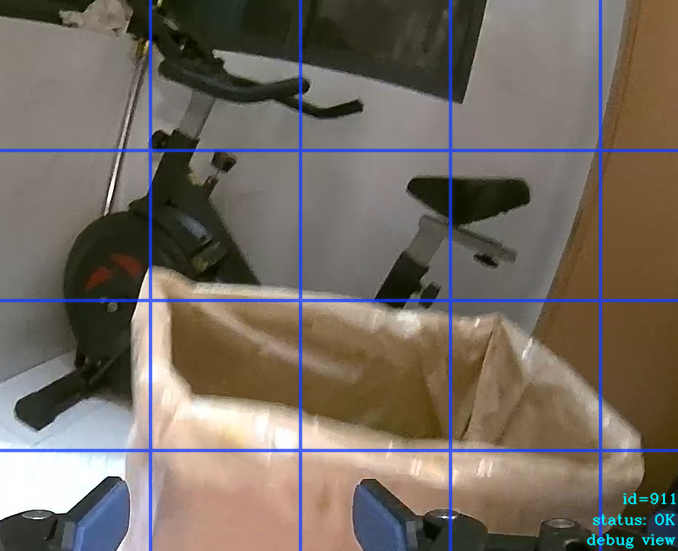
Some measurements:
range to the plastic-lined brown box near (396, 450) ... 22.6 centimeters
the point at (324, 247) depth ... 141.3 centimeters
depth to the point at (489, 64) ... 121.4 centimeters
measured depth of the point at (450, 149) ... 127.7 centimeters
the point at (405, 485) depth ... 22.4 centimeters
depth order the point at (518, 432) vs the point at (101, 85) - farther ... the point at (101, 85)
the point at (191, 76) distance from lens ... 93.6 centimeters
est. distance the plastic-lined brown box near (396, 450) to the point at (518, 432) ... 21.5 centimeters
